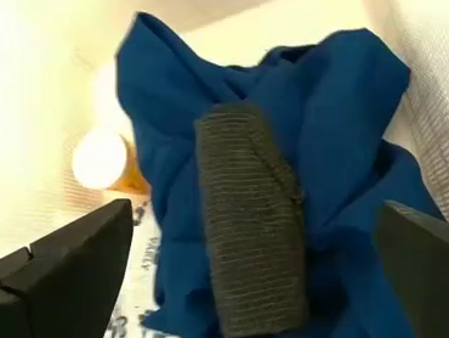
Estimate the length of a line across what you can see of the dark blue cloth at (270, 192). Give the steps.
Real size ~ 15.4 cm
Edge pixels: (153, 192), (427, 192)
Size in pixels = 427 - 153 = 274 px
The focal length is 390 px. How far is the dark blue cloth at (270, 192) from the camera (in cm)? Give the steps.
Depth = focal length * real size / size in pixels = 390 * 15.4 / 274 = 21.9 cm
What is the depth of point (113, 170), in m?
0.281
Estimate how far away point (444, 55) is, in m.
0.199
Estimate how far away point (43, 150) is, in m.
0.293
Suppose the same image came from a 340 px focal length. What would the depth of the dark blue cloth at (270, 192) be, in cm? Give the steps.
Depth = focal length * real size / size in pixels = 340 * 15.4 / 274 = 19.1 cm
